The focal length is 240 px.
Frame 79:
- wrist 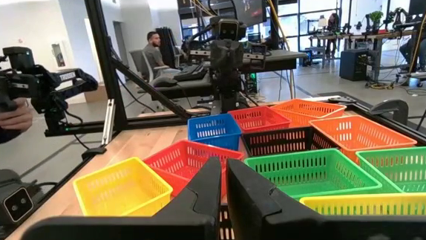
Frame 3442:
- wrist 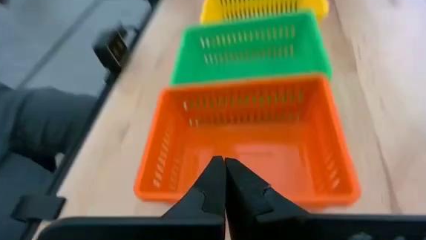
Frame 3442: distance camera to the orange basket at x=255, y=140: 25.9 cm
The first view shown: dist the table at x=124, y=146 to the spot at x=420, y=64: 452.2 cm
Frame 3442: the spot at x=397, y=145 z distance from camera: 23.3 cm
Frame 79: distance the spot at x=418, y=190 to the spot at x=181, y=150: 40.5 cm
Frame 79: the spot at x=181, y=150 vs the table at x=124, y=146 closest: The spot at x=181, y=150
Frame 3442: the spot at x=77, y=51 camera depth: 202.8 cm
